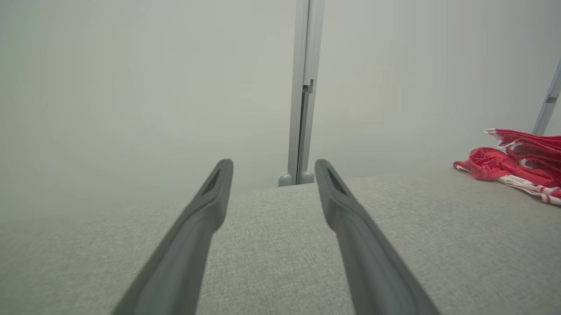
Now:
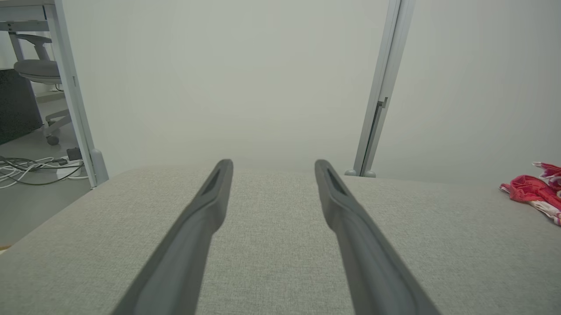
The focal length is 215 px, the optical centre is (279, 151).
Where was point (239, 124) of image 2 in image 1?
[114, 135]
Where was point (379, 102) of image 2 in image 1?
[305, 86]
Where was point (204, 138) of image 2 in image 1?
[58, 166]
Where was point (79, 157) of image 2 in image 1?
out of view
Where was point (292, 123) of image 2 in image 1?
[196, 124]
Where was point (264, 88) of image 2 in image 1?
[143, 77]
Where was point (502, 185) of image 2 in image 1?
[456, 164]
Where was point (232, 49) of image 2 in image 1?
[78, 19]
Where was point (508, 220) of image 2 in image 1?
[501, 212]
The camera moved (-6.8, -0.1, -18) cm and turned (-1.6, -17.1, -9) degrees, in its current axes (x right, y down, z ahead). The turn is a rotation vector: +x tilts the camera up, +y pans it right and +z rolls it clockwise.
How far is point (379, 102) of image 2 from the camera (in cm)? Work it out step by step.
In image 1: (305, 86)
Lens distortion: small
Without the rotation = (305, 86) rotated by (1.6, 17.1, 9) degrees = (387, 84)
Parallax in y = 84 − 102 = -18 px
Pixels from centre = 84 − 151 = -67 px
Depth = (focal length × move down − pixels from centre × move ahead) / parallax = (215 × (-0.1) − (-67) × (-18)) / (-18) = (-21.5 − 1206) / (-18) = -1227.5 / (-18) = 68.2 cm
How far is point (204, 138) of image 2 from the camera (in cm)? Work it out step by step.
In image 1: (58, 166)
Lens distortion: too large to triangulate
Depth ≈ 77.3 cm
